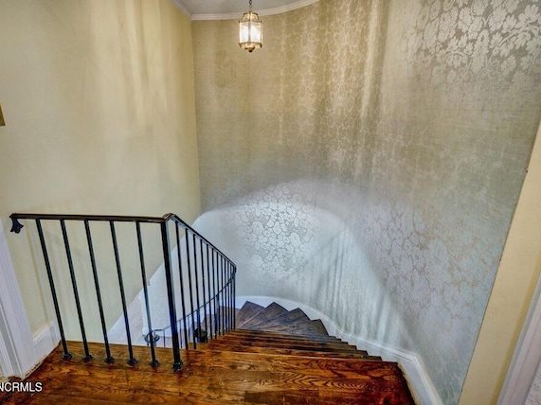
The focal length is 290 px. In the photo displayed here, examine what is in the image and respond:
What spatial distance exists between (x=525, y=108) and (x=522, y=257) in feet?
1.79

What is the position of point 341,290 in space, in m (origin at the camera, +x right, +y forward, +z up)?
(0.87, 3.58, -1.08)

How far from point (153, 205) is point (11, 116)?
1753 mm

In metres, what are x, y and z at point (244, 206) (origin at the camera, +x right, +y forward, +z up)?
(-0.41, 4.48, -0.07)

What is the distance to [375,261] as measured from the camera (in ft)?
8.33

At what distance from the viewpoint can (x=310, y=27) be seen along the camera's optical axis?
347 centimetres

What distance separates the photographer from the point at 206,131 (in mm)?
4183

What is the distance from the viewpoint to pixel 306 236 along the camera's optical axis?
4244mm

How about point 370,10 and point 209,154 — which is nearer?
point 370,10

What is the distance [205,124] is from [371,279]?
119 inches

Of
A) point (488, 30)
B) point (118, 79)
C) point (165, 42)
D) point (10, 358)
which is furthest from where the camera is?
point (165, 42)

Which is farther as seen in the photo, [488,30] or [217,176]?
[217,176]

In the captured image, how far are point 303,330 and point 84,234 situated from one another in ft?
10.8

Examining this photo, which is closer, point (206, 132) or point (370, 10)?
point (370, 10)

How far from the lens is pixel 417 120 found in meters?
1.83

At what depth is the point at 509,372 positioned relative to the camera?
127 cm

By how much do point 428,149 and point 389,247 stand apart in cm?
85

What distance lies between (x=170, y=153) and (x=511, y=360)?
3324 millimetres

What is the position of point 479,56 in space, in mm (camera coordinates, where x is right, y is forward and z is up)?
(898, 1267, 630)

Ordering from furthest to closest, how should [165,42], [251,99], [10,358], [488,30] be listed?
1. [251,99]
2. [165,42]
3. [10,358]
4. [488,30]

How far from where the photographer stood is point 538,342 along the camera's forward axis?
119cm

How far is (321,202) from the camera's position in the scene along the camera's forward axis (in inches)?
151

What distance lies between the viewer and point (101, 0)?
2016mm
